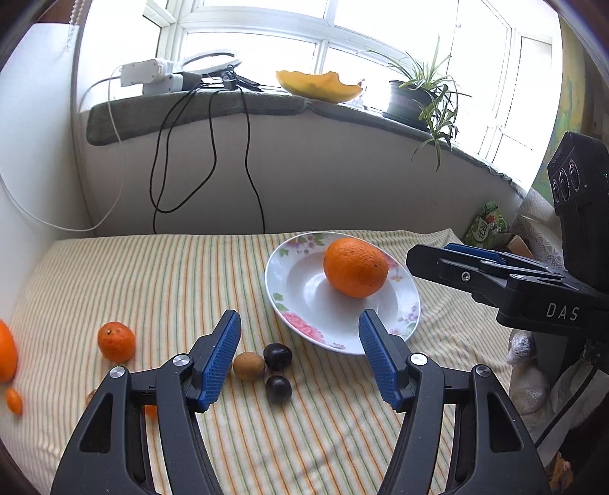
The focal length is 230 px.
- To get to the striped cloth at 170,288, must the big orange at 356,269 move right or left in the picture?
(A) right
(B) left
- B
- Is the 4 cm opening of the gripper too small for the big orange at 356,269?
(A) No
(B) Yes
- B
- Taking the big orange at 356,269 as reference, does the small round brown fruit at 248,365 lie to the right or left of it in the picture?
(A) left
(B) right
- A
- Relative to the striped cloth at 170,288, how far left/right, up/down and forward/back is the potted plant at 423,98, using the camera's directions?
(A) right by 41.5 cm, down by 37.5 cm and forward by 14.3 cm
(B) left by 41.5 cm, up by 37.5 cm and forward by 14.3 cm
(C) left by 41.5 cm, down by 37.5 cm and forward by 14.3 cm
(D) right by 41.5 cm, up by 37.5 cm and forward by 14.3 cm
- D
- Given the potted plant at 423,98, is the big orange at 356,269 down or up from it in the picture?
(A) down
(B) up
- A
